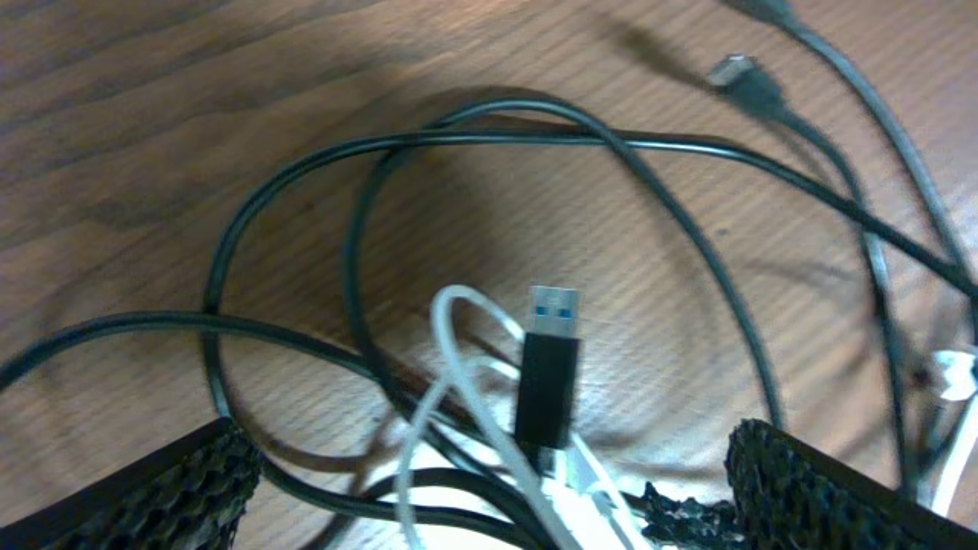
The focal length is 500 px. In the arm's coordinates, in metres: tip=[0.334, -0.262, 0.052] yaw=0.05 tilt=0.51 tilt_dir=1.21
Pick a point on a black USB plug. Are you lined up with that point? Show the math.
Black USB plug: at (547, 373)
Going straight down, the gripper lands at: (452, 392)
Gap right in the image ≈ 0.021 m
Gap up in the image ≈ 0.010 m
Image right, in the arm's axes = (cos(yaw), sin(yaw)) = (cos(0.05), sin(0.05)) = (0.999, 0.050)
Image up, in the arm's axes = (-sin(yaw), cos(yaw)) = (-0.050, 0.999)
Move = gap right × image right + gap up × image up = 0.021 × (0.999, 0.050) + 0.010 × (-0.050, 0.999) = (0.020, 0.011) m
New position = tip + move = (0.334, -0.262) + (0.020, 0.011) = (0.354, -0.251) m
Length of the move = √(0.020² + 0.011²) = 0.023 m
Lined up (within 0.02 m)? 0.023 ≥ 0.02, so no
